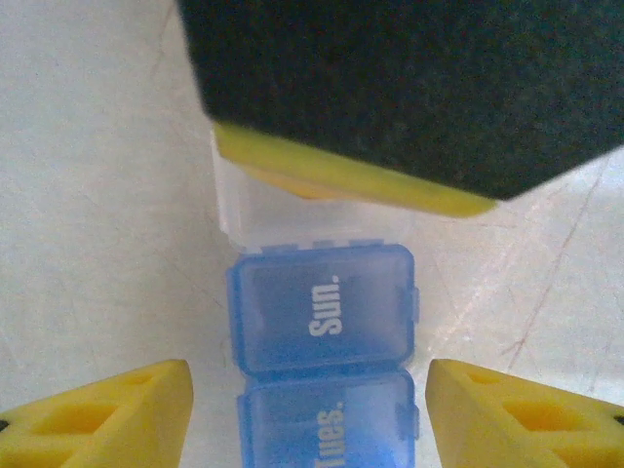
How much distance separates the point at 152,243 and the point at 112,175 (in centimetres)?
1.9

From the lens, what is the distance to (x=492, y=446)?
0.064 m

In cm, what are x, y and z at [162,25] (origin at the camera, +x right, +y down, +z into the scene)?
(-3.4, -4.9, 8.9)

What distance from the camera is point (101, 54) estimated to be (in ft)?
0.292

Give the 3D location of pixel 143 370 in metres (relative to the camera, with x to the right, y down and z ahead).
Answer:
(-0.035, 0.029, 0.081)

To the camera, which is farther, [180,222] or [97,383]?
[180,222]

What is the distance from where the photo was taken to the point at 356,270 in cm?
8.1

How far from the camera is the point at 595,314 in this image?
0.111 m

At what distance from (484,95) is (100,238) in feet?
0.304

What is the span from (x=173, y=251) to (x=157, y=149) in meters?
0.025

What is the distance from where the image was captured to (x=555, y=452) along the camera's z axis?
0.180ft

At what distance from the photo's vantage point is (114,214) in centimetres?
9.5

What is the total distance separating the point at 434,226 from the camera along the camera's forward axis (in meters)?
0.102

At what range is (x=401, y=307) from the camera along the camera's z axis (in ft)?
0.277

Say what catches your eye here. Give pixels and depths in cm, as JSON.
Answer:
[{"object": "blue pill organizer", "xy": [323, 311], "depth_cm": 8.1}]

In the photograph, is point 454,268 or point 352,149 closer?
point 352,149

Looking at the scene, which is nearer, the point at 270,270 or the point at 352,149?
the point at 352,149

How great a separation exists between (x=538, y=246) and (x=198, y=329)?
0.315 feet
